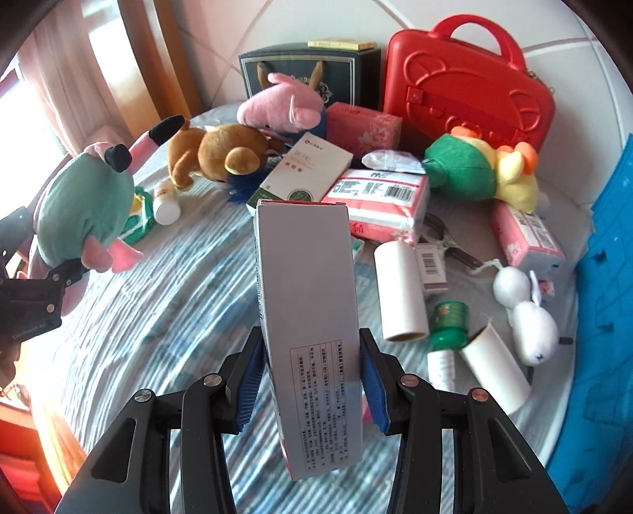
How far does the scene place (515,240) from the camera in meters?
0.228

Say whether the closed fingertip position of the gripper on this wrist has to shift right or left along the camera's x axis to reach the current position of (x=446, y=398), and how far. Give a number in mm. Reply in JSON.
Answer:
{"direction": "right", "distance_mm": 48}

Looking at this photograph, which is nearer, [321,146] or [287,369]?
[287,369]

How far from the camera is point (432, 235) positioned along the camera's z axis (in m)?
0.277

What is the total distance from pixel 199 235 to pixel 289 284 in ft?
0.916

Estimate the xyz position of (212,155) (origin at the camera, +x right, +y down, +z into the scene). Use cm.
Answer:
(-13.5, -15.5, 28.4)

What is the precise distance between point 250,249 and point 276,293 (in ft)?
0.724

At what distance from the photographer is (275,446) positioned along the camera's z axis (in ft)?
0.635

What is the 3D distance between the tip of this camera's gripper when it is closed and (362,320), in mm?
135

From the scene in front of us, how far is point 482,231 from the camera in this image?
292 mm

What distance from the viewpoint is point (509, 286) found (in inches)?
8.38

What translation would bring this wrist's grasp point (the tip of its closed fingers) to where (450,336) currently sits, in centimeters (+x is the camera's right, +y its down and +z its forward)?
(13.1, 2.7, 7.2)

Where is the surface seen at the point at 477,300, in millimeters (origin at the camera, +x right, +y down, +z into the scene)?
(202, 37, 247)

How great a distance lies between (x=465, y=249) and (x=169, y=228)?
44.0 centimetres

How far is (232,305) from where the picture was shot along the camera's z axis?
268mm

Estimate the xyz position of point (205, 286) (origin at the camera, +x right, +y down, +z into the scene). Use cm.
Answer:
(-13.2, 1.9, 28.4)

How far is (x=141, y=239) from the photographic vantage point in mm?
335

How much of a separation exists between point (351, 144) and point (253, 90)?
0.284 m

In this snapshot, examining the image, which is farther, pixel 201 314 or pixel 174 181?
pixel 174 181

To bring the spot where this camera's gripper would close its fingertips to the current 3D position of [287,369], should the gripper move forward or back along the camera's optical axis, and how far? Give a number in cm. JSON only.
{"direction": "back", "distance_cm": 3.5}

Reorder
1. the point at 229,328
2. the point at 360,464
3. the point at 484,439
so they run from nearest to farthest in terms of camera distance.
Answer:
the point at 484,439
the point at 360,464
the point at 229,328

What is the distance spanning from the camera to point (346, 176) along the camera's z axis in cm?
28.8

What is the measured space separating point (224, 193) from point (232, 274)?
0.508 ft

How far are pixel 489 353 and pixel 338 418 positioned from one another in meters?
0.183

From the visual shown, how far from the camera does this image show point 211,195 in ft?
1.197

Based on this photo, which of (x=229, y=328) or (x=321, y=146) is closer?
(x=229, y=328)

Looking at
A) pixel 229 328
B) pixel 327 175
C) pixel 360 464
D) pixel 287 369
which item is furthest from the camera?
pixel 327 175
